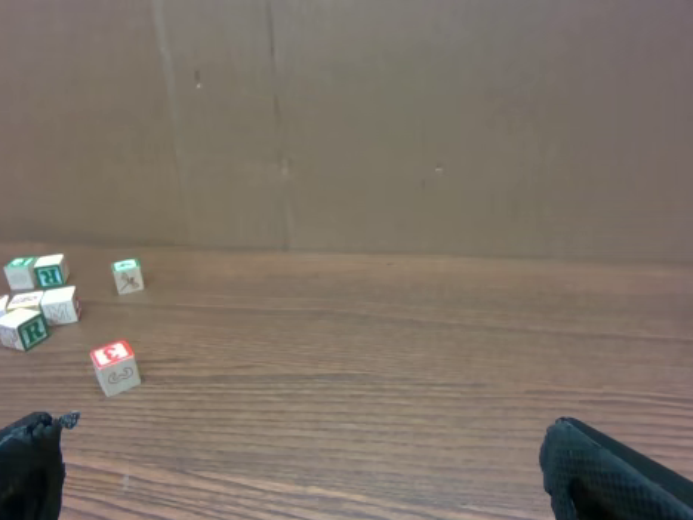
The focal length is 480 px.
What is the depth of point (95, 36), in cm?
59.4
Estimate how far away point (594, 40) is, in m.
0.481
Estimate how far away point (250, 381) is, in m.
0.408
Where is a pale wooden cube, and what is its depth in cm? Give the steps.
Pixel: (113, 357)
Endpoints: (108, 346), (124, 390)
Apparent size = √((124 - 108)² + (390 - 346)²) = 47 px
True size ≈ 4.0 cm
Distance = focal length · true size / apparent size = 480 · 4.0 / 47 = 40.9 cm
